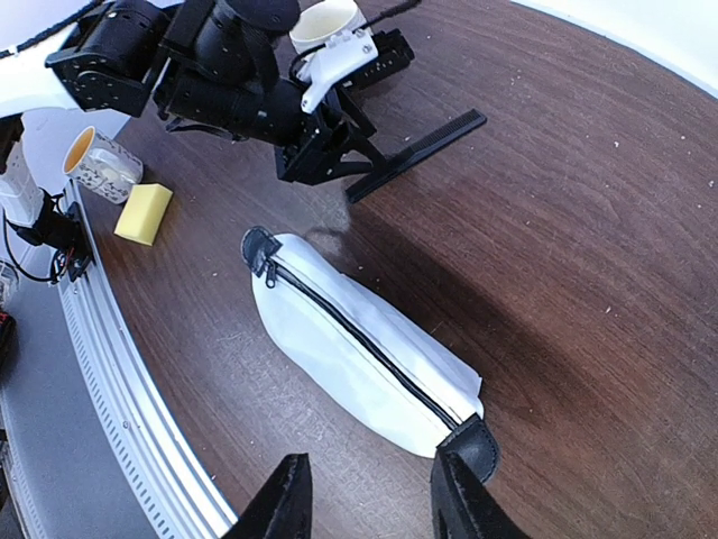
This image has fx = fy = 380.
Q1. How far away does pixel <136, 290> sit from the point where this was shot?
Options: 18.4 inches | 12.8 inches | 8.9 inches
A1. 18.4 inches

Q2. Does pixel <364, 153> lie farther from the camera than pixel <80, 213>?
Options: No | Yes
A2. No

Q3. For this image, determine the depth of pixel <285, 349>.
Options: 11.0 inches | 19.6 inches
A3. 11.0 inches

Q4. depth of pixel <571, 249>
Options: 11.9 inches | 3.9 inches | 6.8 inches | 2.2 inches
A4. 11.9 inches

